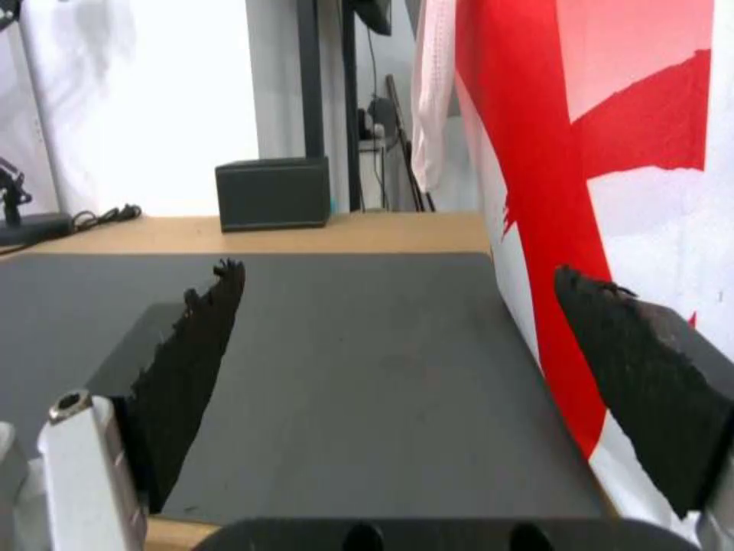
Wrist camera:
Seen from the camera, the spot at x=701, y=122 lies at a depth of 12.9 centimetres.
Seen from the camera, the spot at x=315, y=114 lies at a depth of 93.0 centimetres.
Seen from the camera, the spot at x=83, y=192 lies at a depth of 92.3 centimetres.
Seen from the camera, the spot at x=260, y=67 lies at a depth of 84.6 centimetres.
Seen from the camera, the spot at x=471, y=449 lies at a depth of 24.4 centimetres.
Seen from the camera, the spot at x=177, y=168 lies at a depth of 87.5 centimetres.
